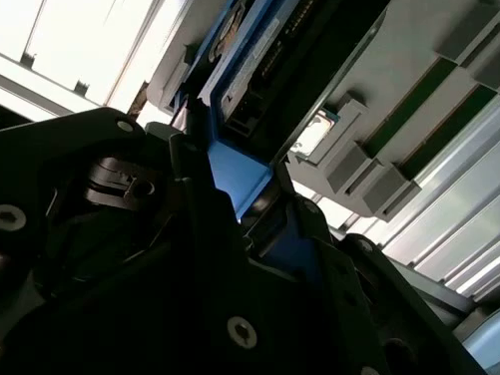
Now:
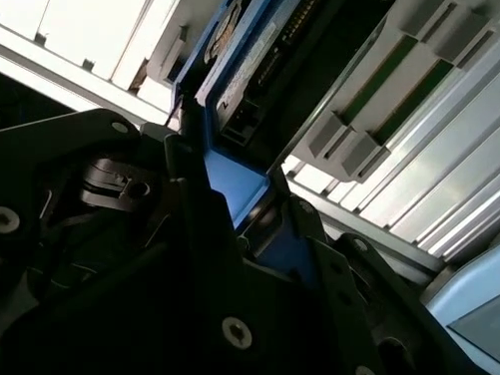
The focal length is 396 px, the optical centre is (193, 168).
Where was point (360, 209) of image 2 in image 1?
[382, 245]
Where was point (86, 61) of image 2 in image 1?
[79, 84]
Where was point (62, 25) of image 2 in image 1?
[52, 45]
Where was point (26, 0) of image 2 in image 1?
[11, 17]
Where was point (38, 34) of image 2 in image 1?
[25, 55]
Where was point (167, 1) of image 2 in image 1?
[168, 21]
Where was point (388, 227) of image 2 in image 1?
[413, 265]
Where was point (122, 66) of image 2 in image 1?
[119, 90]
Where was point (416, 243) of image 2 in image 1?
[443, 282]
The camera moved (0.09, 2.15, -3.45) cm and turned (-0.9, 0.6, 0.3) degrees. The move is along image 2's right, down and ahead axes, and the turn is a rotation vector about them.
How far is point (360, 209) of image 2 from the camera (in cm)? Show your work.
Match in image 1: (382, 245)
Lens distortion: small
Corrected for the turn = (382, 245) rotated by (0.9, -0.6, -0.3) degrees = (377, 237)
Parallax in y = 237 − 209 = 28 px
Pixels from centre = 237 − 168 = 69 px
Depth = (focal length × move down − pixels from centre × move ahead) / parallax = (396 × 2.15 − 69 × (-3.45)) / 28 = (851.4 − (-238.05)) / 28 = 1089.45 / 28 = 38.9 cm
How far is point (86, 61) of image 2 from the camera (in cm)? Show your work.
Match in image 1: (79, 84)
Lens distortion: small
Corrected for the turn = (79, 84) rotated by (0.9, -0.6, -0.3) degrees = (74, 78)
Parallax in y = 78 − 61 = 17 px
Pixels from centre = 78 − 168 = -90 px
Depth = (focal length × move down − pixels from centre × move ahead) / parallax = (396 × 2.15 − (-90) × (-3.45)) / 17 = (851.4 − 310.5) / 17 = 540.9 / 17 = 31.8 cm
